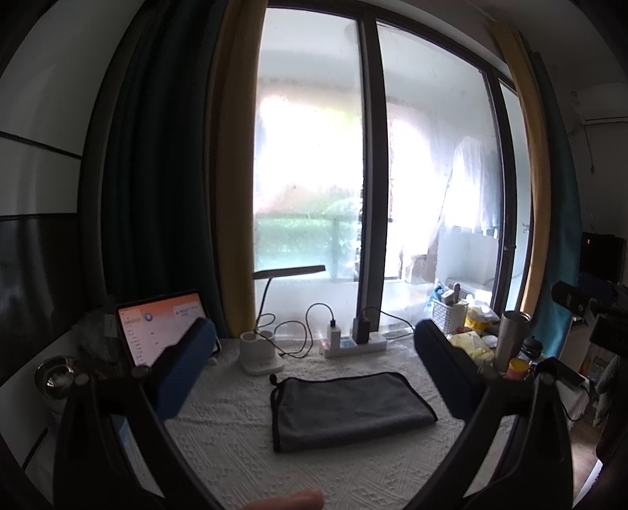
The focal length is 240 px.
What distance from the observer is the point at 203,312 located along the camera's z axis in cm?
57.5

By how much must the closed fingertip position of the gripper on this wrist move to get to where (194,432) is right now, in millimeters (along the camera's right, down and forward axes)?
(-207, 278, 166)

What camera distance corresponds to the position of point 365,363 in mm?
581

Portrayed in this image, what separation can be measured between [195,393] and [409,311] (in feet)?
2.752

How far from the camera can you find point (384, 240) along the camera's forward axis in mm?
807

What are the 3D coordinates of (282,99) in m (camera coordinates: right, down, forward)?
(-0.100, -0.529, 0.694)

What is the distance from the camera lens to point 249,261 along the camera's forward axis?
61.0cm

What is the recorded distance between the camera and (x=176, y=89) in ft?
1.446

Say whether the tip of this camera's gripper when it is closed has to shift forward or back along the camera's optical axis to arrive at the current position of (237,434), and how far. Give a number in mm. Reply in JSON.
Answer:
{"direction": "forward", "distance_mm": 187}

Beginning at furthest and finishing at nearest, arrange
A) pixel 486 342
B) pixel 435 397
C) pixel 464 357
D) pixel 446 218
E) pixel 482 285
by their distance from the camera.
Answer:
pixel 482 285
pixel 446 218
pixel 486 342
pixel 435 397
pixel 464 357

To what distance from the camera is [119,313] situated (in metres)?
0.387

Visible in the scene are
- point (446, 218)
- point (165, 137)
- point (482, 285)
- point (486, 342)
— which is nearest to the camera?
point (165, 137)

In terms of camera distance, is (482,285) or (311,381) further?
(482,285)

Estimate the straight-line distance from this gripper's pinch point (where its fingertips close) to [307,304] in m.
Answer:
0.709

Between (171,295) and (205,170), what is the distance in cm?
31.6

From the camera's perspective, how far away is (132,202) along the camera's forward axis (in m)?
0.498

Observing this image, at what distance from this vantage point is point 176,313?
1.671 feet

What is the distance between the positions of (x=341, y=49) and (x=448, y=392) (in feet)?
3.571

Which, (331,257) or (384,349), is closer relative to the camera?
(384,349)

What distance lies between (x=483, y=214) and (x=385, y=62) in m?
0.843

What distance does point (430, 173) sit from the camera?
32.97 inches

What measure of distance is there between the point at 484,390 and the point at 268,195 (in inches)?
29.41

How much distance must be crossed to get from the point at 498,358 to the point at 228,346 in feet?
2.475

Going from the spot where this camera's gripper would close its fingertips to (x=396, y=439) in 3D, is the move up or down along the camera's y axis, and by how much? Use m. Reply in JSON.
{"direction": "down", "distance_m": 0.290}

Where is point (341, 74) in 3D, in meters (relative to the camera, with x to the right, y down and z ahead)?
(0.113, -0.685, 0.722)

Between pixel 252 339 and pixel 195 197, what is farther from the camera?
pixel 252 339

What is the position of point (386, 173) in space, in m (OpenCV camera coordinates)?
(0.259, -0.279, 0.775)
